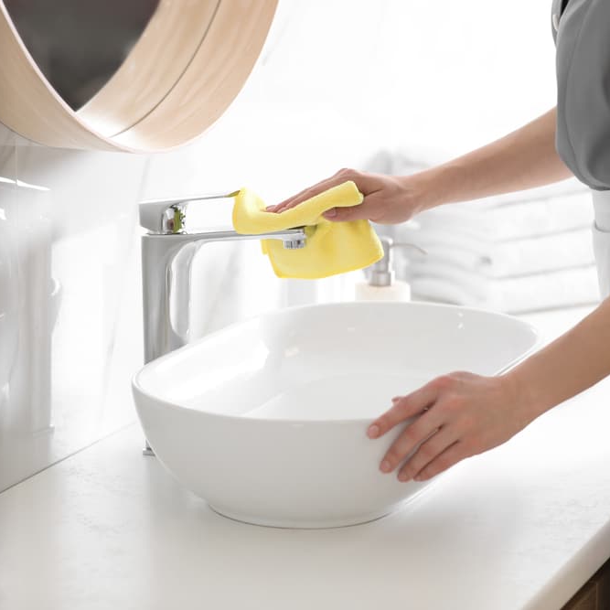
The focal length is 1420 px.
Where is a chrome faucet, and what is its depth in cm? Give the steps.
Position in the image: (178, 270)
Edges: (145, 454), (215, 195)
Size in the image = sqrt((215 - 145)^2 + (454 - 195)^2) = 268 px
Real size: about 27.0 cm
Depth = focal length * real size / size in the image = 1420 * 27.0 / 268 = 143.1 cm
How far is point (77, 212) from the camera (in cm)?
144.3
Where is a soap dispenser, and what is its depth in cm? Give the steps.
Position in the image: (385, 277)
Edges: (374, 300), (401, 243)
Size in the image = sqrt((401 - 374)^2 + (300 - 243)^2) = 63 px
Real size: about 8.1 cm
Depth = focal length * real size / size in the image = 1420 * 8.1 / 63 = 182.6 cm
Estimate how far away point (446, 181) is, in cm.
151.8
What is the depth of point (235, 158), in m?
1.716
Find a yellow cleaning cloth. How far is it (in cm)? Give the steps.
Position in the image: (319, 233)
Edges: (233, 219), (381, 248)
Size in the image = sqrt((381 - 233)^2 + (248 - 219)^2) = 151 px
Real size: about 15.2 cm
Depth = focal length * real size / size in the image = 1420 * 15.2 / 151 = 142.9 cm
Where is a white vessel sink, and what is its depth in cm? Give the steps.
Position in the image: (308, 404)
Edges: (157, 456), (530, 327)
Size in the image = sqrt((530 - 157)^2 + (456 - 327)^2) = 395 px
Real size: about 40.1 cm
Depth = focal length * real size / size in the image = 1420 * 40.1 / 395 = 144.2 cm
